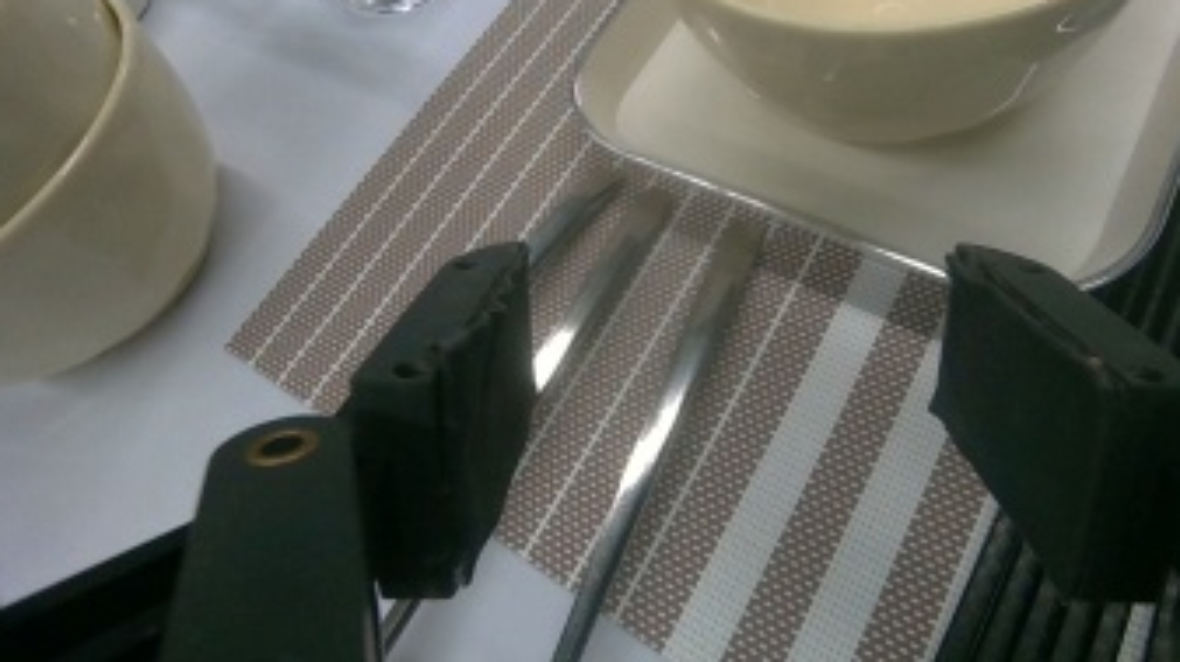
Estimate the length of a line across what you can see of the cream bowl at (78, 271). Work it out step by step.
Real span ≈ 9.0 cm
Edge pixels: (4, 378), (177, 78)
Span in pixels = √((177 - 4)² + (378 - 78)²) = 346 px
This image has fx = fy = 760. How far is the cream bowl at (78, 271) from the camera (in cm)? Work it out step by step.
Depth = focal length × real span / span in pixels = 760 × 9.0 / 346 = 19.8 cm
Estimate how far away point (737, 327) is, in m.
0.189
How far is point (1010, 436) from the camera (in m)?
0.083
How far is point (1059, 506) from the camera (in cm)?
7.4
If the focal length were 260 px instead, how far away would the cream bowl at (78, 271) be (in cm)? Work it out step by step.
Depth = focal length × real span / span in pixels = 260 × 9.0 / 346 = 6.8 cm
